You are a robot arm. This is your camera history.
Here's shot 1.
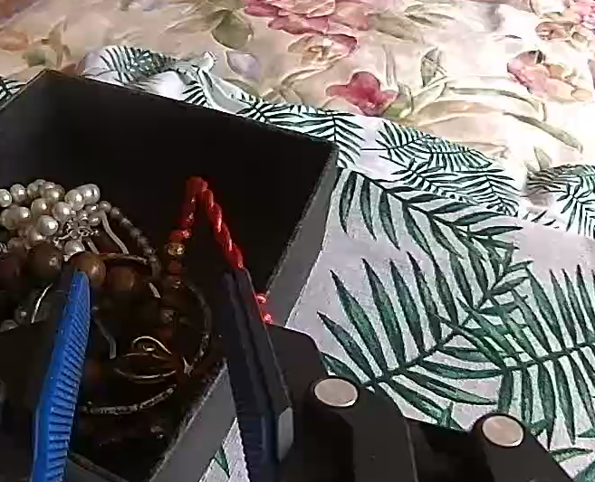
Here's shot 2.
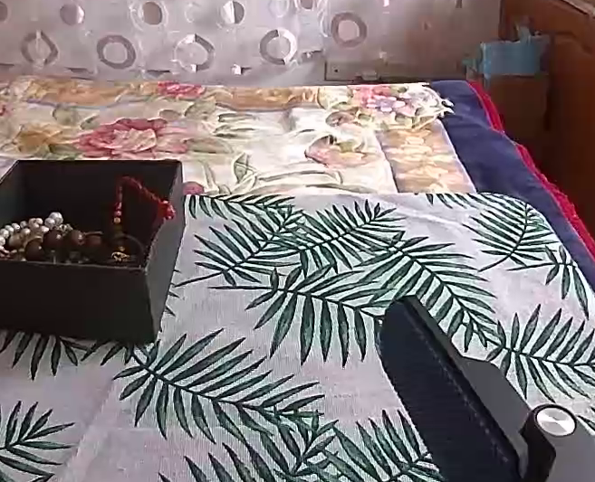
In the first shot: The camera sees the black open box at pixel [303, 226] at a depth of 16.6 cm.
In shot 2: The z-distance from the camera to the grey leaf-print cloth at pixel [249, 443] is 26.3 cm.
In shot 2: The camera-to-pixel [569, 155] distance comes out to 169.6 cm.
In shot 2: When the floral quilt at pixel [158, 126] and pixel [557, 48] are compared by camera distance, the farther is pixel [557, 48].
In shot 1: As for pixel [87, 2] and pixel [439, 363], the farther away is pixel [87, 2].
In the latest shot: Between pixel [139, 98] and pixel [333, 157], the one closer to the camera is pixel [333, 157].
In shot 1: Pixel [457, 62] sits 86.7 cm from the camera.
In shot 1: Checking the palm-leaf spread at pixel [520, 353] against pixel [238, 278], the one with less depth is pixel [238, 278].
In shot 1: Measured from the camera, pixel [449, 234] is 24.1 cm away.
